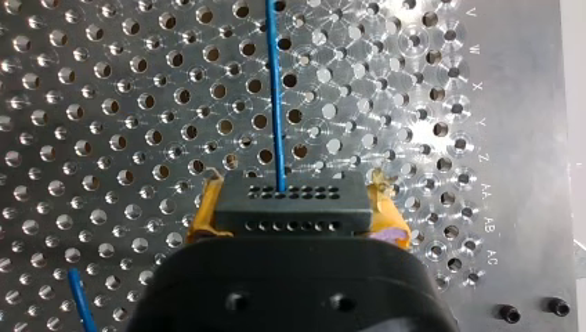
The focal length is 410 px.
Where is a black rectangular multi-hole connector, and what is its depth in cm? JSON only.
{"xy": [322, 206], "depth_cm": 10.9}
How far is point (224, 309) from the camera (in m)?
0.070
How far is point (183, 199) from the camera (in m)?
0.239
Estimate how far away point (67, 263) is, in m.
0.244
